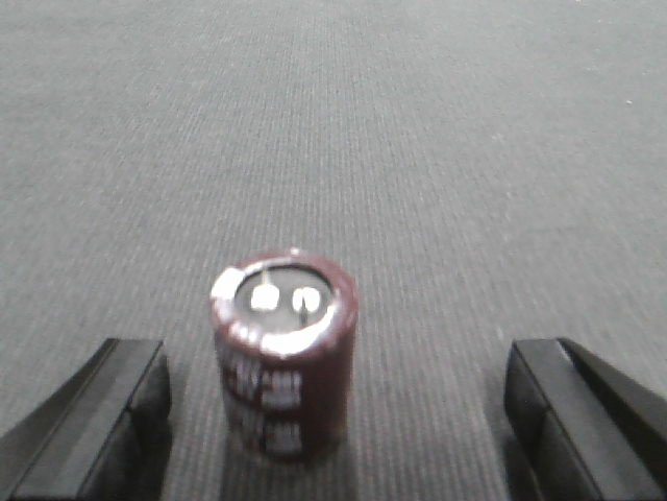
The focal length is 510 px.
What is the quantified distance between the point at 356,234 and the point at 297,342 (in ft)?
0.301

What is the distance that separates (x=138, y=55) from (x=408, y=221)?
0.226m

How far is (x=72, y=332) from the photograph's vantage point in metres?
0.163

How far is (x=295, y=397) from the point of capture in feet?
0.388

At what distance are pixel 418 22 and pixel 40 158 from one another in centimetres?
21.3

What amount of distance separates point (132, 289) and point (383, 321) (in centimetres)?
8.6

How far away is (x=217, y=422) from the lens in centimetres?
14.9

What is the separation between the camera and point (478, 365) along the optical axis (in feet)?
0.537

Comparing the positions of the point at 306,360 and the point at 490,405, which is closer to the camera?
the point at 306,360

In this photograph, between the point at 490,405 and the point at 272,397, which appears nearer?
the point at 272,397

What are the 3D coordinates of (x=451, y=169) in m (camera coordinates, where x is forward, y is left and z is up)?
(0.240, -0.054, 0.029)

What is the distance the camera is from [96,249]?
0.622 feet

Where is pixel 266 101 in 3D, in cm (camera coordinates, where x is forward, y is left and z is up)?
(28.3, 3.8, 7.2)

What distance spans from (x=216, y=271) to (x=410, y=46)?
18.6 centimetres

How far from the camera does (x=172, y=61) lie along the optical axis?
1.063ft

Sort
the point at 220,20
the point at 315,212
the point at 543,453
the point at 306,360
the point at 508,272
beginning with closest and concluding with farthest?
the point at 543,453, the point at 306,360, the point at 508,272, the point at 315,212, the point at 220,20

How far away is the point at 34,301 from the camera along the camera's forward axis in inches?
6.64

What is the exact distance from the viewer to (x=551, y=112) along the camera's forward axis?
250 mm

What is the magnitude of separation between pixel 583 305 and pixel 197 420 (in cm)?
13.0

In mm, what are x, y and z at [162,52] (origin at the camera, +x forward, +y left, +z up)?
(335, 112, 116)

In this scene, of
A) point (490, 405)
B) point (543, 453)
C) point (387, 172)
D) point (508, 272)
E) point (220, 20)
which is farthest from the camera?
point (220, 20)

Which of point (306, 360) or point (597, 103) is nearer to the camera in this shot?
point (306, 360)

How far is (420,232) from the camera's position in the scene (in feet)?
0.656
